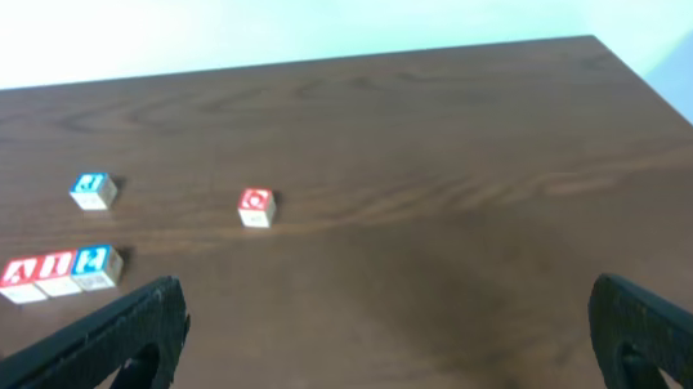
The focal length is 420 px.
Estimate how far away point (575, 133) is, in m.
0.575
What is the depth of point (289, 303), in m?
0.401
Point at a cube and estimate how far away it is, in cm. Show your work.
Position in the image: (92, 191)
Endpoints: (94, 173), (94, 209)
Size in the image = 209 - 173 = 36 px
True size ≈ 4.1 cm
Depth = focal length × true size / size in the image = 420 × 4.1 / 36 = 47.8 cm
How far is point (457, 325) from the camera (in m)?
0.386
